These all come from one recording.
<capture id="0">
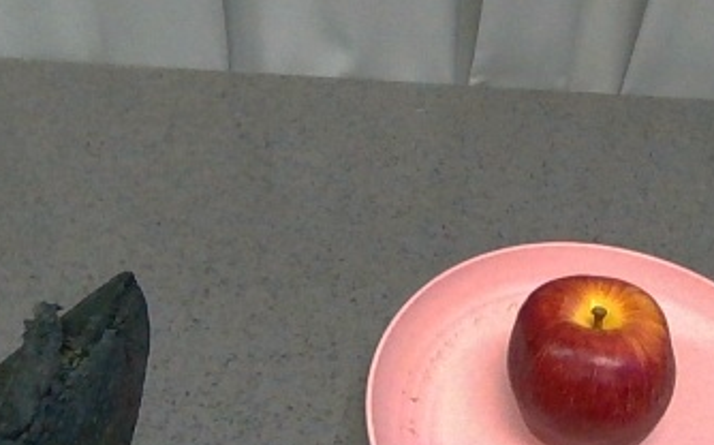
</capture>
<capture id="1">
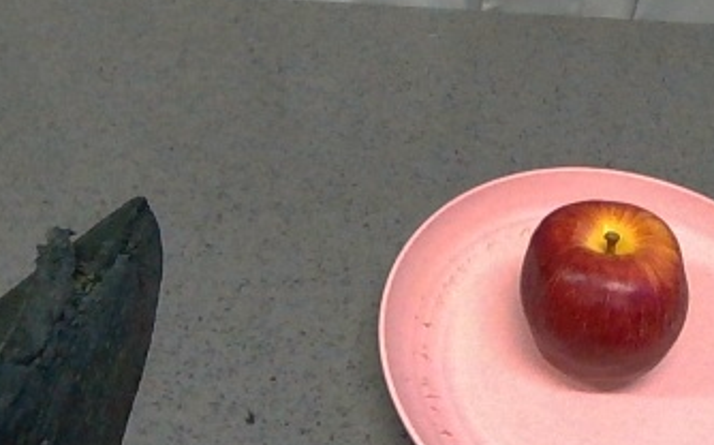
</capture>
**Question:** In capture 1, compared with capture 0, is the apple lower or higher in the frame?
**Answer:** Higher.

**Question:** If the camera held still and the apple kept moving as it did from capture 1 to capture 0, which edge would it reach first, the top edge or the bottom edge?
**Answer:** The bottom edge.

